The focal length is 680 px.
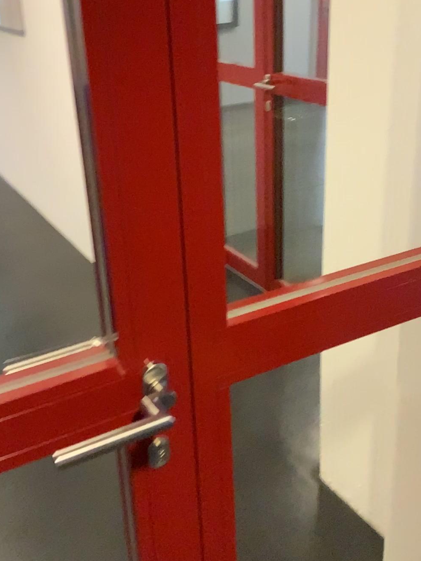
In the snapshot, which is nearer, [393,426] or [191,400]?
[191,400]

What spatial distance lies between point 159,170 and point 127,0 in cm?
18

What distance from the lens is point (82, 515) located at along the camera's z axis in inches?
83.9

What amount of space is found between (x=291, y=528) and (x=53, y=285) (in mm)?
2037

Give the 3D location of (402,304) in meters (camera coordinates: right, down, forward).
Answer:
(0.29, 0.04, 1.04)

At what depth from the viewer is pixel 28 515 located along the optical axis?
7.03 feet

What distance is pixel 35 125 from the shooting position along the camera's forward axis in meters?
4.18

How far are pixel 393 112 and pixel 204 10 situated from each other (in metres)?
0.83

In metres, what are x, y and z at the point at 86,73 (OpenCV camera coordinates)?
(-0.13, -0.21, 0.68)

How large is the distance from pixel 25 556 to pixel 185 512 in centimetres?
122

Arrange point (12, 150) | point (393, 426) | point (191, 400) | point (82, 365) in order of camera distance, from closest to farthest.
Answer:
point (82, 365) → point (191, 400) → point (393, 426) → point (12, 150)

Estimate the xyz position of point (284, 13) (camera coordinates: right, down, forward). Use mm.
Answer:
(306, -1107, 2764)

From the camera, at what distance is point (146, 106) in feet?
2.36

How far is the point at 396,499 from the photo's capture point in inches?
67.7

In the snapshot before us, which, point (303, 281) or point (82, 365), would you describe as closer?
point (82, 365)

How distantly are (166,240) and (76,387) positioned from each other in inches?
8.1

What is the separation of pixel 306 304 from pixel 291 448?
1512mm

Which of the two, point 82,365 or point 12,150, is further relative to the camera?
point 12,150

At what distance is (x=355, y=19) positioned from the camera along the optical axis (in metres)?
1.50

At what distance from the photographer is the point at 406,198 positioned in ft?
4.63

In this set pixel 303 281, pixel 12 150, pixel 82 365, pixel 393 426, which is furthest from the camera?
pixel 12 150

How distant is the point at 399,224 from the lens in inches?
57.7

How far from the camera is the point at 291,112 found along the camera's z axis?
3033 millimetres
